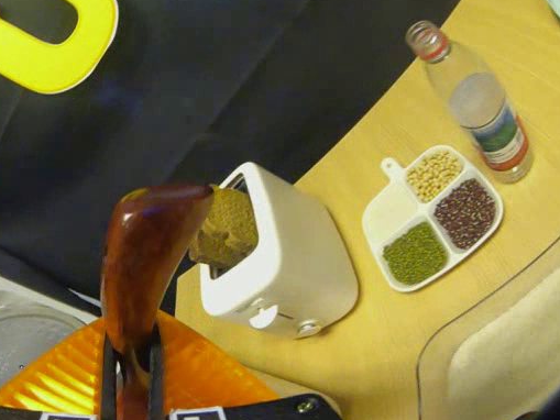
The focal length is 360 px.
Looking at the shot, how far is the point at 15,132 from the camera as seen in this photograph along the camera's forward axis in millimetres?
561

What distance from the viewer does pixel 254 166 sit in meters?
0.469

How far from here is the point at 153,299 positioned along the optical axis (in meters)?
0.102

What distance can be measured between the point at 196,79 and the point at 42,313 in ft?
1.695

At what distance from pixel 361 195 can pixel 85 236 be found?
62.4 centimetres

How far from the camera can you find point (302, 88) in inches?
25.85

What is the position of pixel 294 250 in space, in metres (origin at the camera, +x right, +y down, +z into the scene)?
(0.017, 0.046, 0.369)

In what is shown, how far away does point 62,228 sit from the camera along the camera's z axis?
2.349ft

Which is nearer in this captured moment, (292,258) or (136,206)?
(136,206)

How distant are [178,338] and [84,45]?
2.059ft

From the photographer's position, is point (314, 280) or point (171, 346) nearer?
point (171, 346)

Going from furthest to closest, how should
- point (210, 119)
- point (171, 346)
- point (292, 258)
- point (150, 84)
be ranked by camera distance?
1. point (210, 119)
2. point (150, 84)
3. point (292, 258)
4. point (171, 346)

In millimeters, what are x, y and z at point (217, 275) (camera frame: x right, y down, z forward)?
(-71, 89, 416)

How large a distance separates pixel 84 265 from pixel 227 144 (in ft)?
1.632

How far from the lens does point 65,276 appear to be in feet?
2.581

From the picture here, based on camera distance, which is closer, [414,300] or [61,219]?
[414,300]

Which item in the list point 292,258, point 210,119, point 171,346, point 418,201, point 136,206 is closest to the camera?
point 136,206

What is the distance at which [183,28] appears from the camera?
1.752ft

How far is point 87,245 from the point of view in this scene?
759 mm

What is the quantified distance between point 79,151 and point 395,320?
669 millimetres

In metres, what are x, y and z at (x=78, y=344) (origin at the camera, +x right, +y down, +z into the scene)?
(-0.064, 0.057, 0.102)

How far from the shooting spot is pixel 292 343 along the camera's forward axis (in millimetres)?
484

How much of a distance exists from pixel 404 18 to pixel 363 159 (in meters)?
0.343
